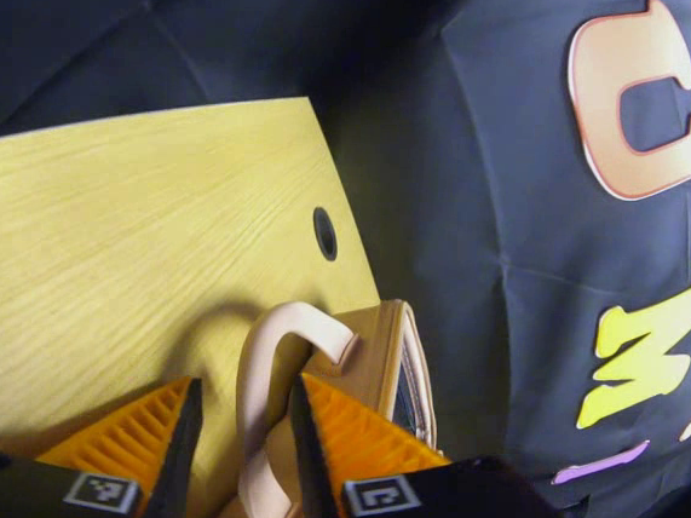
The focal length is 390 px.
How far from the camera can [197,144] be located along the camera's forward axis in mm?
153

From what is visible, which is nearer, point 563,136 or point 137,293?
point 137,293

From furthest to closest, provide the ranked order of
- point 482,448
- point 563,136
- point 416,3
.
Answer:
point 482,448
point 563,136
point 416,3

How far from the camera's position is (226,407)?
0.145m

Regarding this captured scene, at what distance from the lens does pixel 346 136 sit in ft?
1.400

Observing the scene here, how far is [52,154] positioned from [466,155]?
0.417 metres

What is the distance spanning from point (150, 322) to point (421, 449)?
95mm

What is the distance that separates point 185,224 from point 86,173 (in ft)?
0.170

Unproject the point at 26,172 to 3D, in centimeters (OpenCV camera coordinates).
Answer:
(-7.8, -2.3, 6.8)

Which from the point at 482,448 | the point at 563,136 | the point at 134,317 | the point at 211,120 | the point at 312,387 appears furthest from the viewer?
the point at 482,448

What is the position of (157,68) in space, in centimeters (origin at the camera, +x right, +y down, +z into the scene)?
(-22.8, -27.3, 38.4)

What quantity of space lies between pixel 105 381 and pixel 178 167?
3.77 inches

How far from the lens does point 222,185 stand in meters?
0.171

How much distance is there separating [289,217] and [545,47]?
37.5 centimetres

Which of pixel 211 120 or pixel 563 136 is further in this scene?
pixel 563 136

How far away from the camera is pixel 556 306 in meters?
0.498

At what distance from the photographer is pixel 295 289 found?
244 millimetres

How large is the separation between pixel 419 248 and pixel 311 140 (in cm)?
21.0

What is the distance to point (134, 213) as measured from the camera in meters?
0.110

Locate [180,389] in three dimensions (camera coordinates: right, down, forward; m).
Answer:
(-0.051, 0.050, 0.111)

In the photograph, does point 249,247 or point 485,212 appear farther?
point 485,212

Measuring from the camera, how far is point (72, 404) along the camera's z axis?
0.076 m

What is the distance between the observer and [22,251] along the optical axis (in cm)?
6.7
